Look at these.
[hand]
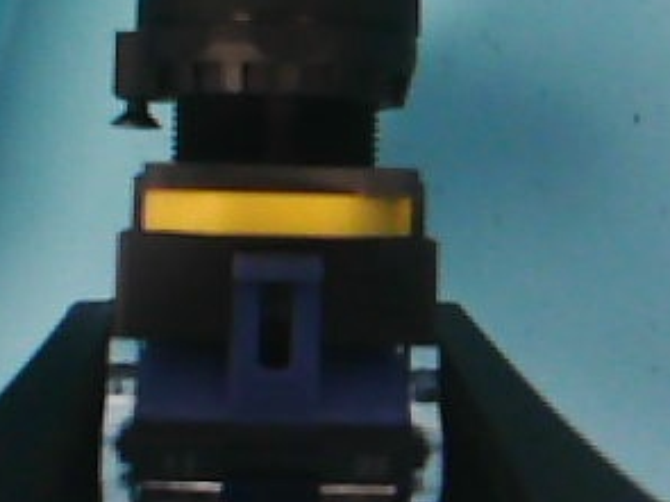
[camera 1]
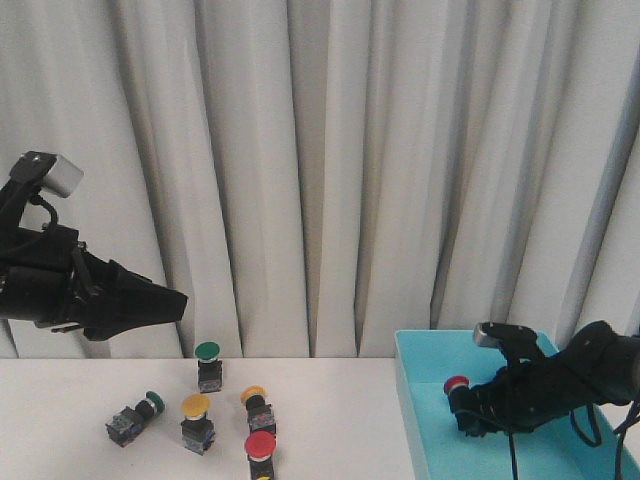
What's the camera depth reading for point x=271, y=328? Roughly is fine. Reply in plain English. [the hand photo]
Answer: 10cm, roughly.
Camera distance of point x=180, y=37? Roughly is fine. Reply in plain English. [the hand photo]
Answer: About 11cm.
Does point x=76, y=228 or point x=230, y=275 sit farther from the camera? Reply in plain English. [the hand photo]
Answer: Point x=76, y=228 is more distant.
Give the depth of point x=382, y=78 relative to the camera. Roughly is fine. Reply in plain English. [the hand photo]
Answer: I'd estimate 11cm.
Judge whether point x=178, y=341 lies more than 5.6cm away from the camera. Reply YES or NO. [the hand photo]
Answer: YES
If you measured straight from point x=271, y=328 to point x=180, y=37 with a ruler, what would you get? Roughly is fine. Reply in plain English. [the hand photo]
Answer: approx 3cm
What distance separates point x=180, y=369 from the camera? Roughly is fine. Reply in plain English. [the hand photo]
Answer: Estimated at 10cm.
